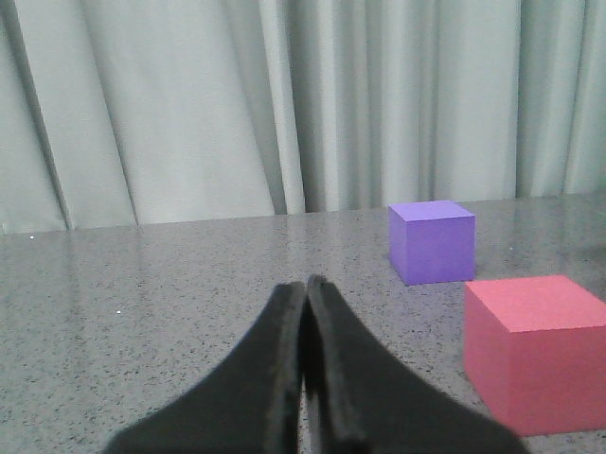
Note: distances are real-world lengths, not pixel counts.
Prompt: Distance, the point at [320, 282] to the point at [247, 210]? A rough figure will do. Reply in plain English.
Response: The 3D distance between the point at [320, 282] and the point at [247, 210] comes to 56 centimeters.

Prompt: distance from camera to the point at [590, 306]? A rough figure will do. Reply in plain English.
Response: The depth at the point at [590, 306] is 24 centimeters.

Prompt: Depth reading at the point at [320, 282]? A rough figure will do. Reply in plain English.
Response: The point at [320, 282] appears at a camera distance of 12 centimeters.

Prompt: Which object lies further away from the lens, the point at [133, 288] or the point at [247, 210]? Reply in plain English.
Response: Of the point at [133, 288] and the point at [247, 210], the more remote from the camera is the point at [247, 210].

